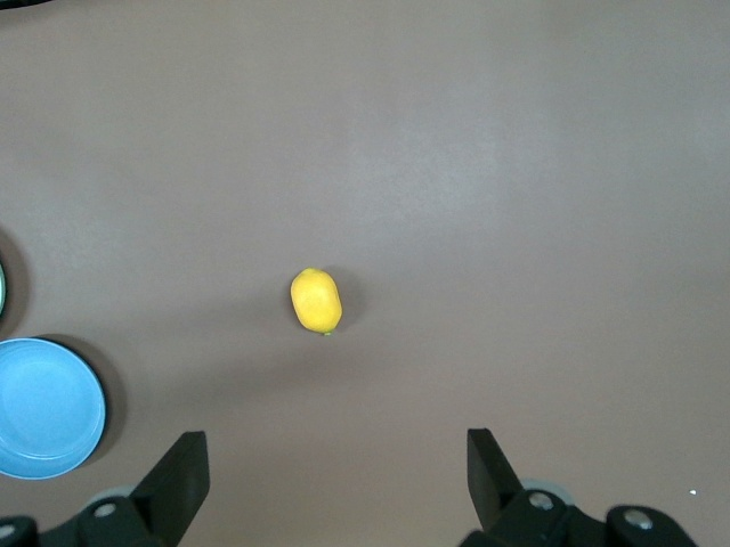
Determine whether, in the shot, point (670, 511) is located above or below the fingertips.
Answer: below
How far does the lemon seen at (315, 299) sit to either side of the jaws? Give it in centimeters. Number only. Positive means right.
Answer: -5.1
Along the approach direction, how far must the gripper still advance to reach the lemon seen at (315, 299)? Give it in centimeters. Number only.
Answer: 38.8
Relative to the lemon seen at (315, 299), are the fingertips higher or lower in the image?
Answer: lower
